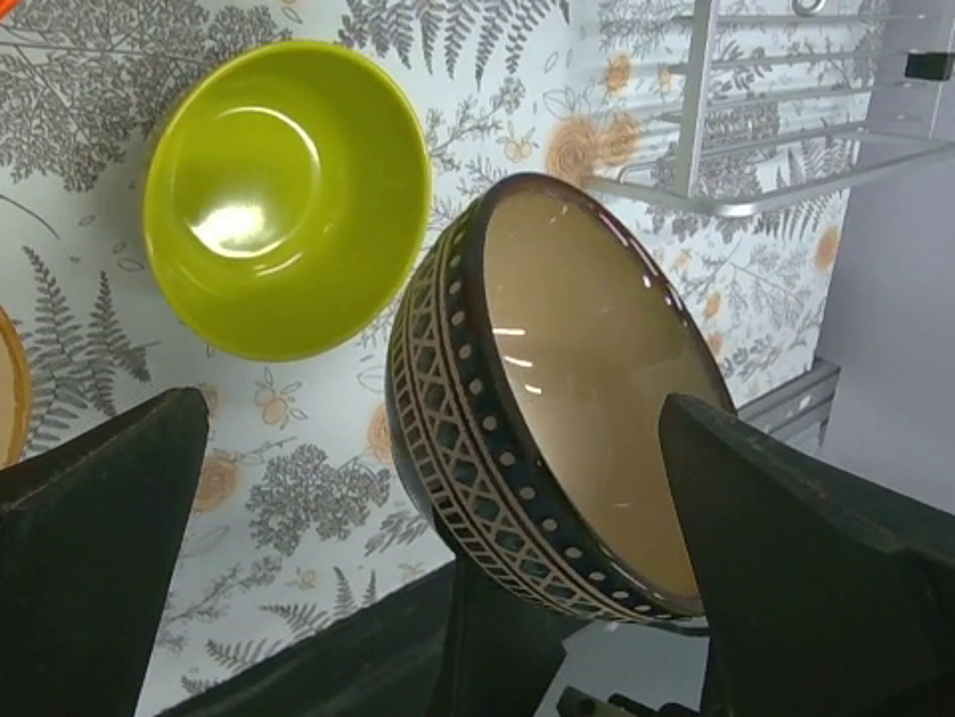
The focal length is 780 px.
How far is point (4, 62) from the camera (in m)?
0.246
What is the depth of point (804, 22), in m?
0.543
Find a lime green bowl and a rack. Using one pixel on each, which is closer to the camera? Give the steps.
Lime green bowl: at (287, 194), depth ≈ 31.7 cm
Rack: at (866, 120), depth ≈ 65.3 cm
Depths: 31.7 < 65.3
Closer to the camera: lime green bowl
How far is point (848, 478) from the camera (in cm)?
9.7
